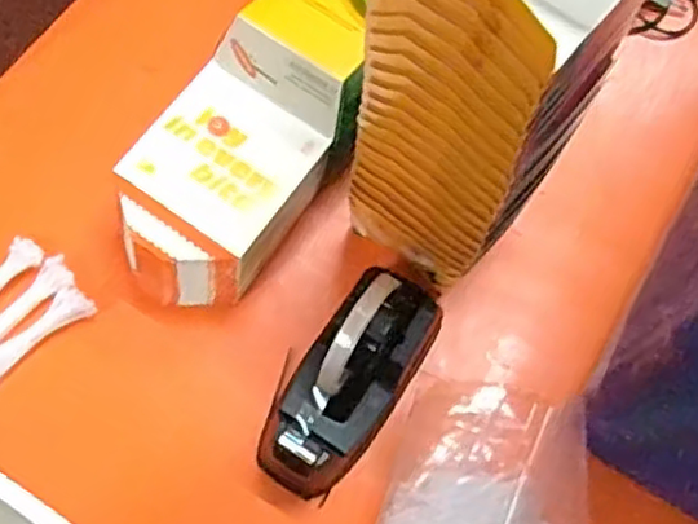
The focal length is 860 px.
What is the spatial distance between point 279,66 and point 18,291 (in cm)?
24.2

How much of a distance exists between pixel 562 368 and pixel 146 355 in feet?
1.00

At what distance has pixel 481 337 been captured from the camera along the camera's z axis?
25.17 inches

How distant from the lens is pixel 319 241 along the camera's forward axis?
641 mm

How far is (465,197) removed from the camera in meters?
0.48

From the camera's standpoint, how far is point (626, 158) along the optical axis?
72.4cm

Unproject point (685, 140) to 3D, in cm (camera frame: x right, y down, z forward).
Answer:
(28.2, -10.2, 72.4)

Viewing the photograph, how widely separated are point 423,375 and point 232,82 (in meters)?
0.25

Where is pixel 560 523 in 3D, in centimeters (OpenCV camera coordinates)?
(13.9, 17.2, 57.9)

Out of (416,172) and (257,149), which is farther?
(257,149)

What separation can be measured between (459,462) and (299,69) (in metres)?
0.29

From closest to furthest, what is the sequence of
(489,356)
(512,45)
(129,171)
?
(512,45) < (129,171) < (489,356)

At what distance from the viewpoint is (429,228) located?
53.7cm

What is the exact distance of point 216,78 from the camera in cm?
59.2

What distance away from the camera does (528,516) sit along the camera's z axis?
1.915 feet

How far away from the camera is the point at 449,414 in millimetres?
604

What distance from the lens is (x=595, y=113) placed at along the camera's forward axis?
729 mm

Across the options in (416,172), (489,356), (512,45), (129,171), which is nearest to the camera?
(512,45)

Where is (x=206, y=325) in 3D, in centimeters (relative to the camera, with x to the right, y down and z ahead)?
(-10.4, 4.6, 62.3)

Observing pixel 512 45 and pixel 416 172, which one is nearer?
pixel 512 45

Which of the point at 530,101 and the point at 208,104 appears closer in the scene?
the point at 530,101

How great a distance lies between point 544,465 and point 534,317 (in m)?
0.12

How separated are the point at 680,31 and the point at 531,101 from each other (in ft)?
1.40
